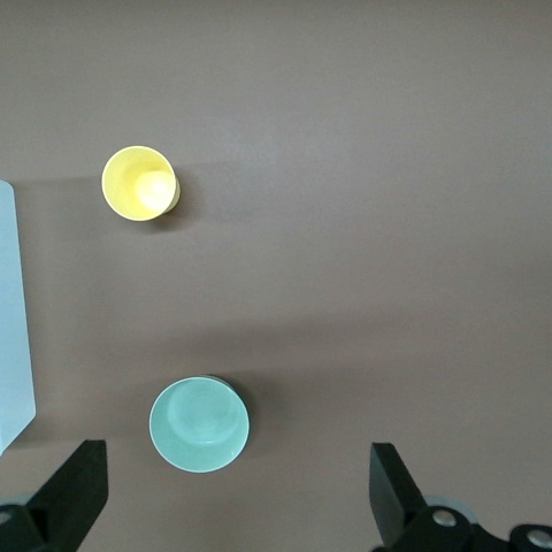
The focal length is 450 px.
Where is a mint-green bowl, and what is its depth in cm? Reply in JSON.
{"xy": [200, 426], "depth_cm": 57.9}
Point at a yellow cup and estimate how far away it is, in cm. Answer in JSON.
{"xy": [142, 190], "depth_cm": 53.9}
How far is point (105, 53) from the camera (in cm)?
52.1
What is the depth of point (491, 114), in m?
0.536
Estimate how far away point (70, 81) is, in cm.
52.4
